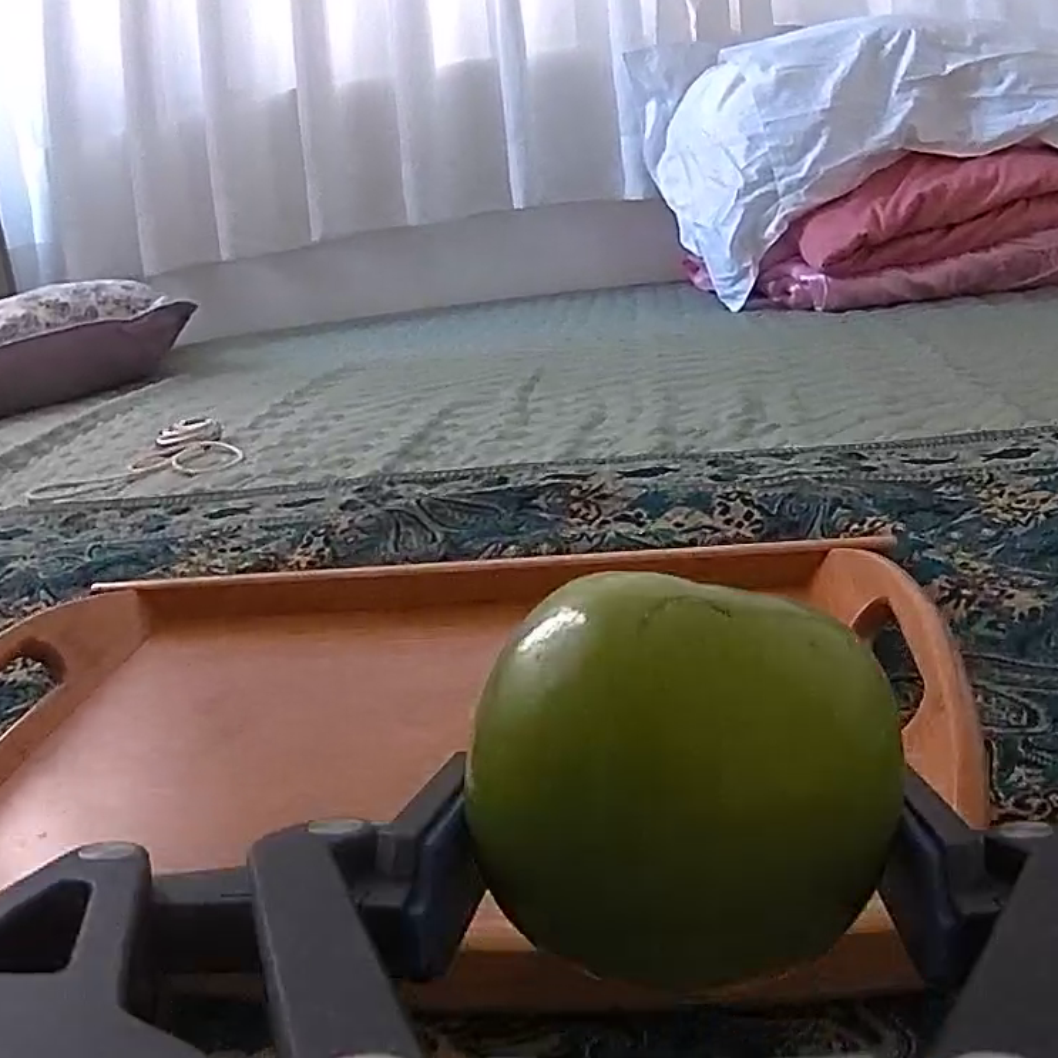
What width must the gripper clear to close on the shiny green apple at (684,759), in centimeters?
4.6

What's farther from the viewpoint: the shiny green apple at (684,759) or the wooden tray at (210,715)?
wooden tray

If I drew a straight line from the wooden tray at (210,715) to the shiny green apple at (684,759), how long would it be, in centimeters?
32.8

